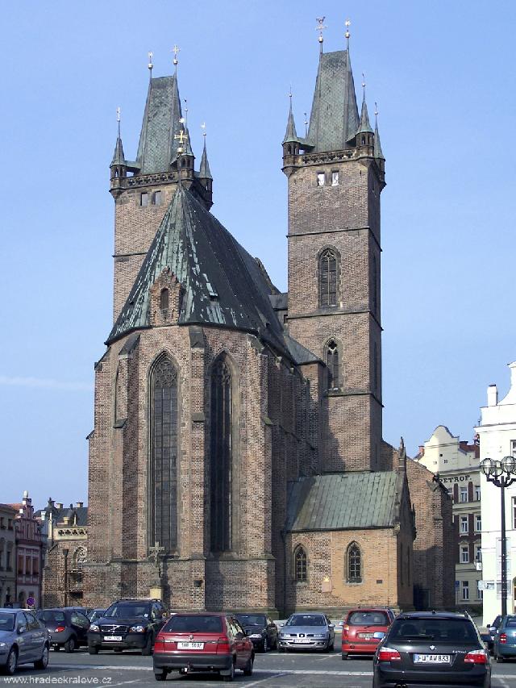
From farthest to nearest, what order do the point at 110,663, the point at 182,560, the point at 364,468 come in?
1. the point at 364,468
2. the point at 182,560
3. the point at 110,663

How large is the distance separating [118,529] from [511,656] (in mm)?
23811

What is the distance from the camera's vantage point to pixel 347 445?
6266cm

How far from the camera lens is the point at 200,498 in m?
49.1

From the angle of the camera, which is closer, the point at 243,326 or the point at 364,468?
the point at 243,326

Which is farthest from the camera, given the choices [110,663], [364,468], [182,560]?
[364,468]

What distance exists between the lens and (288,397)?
57.6m

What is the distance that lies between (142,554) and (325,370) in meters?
18.1

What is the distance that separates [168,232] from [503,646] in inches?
1184

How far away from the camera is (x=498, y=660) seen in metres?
30.8

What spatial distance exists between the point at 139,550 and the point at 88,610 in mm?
10555

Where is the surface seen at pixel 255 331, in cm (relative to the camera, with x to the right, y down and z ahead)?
(-9, -60, 5322)

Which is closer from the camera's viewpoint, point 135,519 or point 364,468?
point 135,519

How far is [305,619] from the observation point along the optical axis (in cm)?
3359

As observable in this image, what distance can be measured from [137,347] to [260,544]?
10.3 metres

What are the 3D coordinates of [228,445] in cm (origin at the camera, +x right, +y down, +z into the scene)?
(-131, 453, 5138)

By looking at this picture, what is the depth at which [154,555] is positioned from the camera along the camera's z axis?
161ft

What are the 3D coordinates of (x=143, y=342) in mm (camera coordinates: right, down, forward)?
(-5155, -72, 51719)

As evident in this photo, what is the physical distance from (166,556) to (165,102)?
3281 centimetres

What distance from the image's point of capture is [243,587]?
4959 cm

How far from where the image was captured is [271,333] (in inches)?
2343

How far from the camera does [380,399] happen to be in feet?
218

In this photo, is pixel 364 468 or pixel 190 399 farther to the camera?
pixel 364 468
